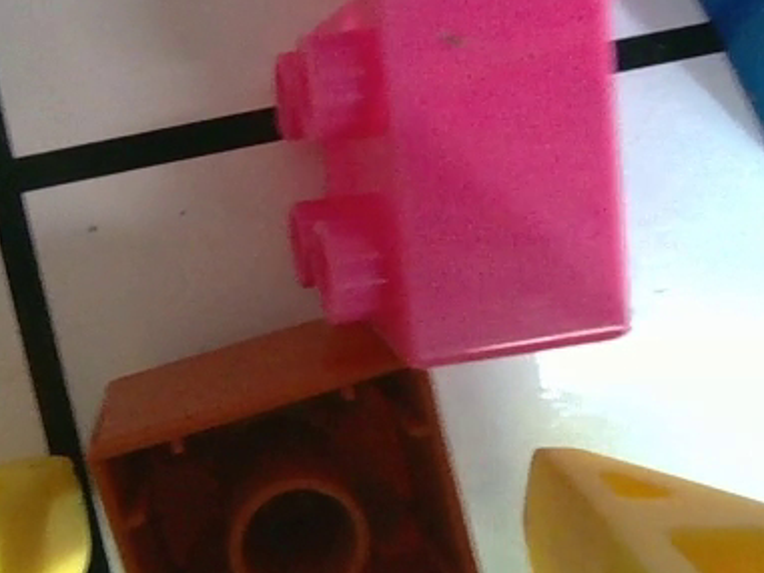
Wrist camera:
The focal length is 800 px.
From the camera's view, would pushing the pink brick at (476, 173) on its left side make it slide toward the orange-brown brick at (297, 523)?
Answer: No.
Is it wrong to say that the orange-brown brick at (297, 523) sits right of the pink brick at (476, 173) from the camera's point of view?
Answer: Yes.
